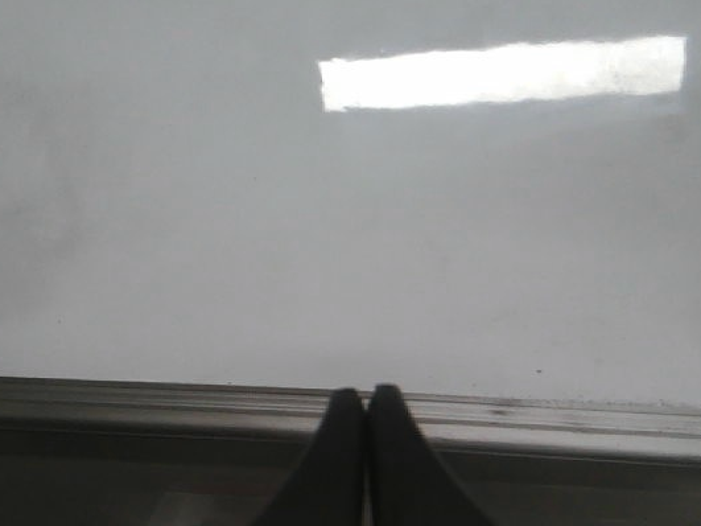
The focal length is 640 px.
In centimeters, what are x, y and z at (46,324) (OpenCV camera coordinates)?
(-13.2, 2.7, 28.8)

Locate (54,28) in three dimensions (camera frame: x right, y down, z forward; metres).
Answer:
(-0.144, -0.115, 0.322)

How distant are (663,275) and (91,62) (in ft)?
0.898

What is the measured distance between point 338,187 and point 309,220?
0.019 m

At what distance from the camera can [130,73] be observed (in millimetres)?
310

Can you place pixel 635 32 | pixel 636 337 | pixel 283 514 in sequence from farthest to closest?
pixel 635 32 → pixel 636 337 → pixel 283 514

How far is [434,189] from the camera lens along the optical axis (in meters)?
0.276

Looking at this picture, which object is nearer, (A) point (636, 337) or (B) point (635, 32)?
(A) point (636, 337)

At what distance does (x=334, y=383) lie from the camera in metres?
0.263

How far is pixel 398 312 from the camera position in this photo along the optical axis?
0.872 feet

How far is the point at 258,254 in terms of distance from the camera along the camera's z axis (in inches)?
11.06

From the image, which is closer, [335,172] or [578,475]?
[578,475]

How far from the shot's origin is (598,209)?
0.263 m

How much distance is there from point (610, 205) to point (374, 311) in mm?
106

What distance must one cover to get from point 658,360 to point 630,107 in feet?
0.345

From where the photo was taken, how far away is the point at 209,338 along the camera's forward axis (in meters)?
0.275

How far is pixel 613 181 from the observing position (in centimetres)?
26.5

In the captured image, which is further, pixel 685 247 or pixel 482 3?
pixel 482 3

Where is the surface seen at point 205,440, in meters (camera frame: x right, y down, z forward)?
(-0.059, 0.072, 0.266)

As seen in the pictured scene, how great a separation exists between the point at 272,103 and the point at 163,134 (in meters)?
0.053

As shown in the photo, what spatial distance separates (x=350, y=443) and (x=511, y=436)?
0.548 feet

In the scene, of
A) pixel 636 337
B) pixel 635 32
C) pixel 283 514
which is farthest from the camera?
pixel 635 32

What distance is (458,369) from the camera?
257 millimetres
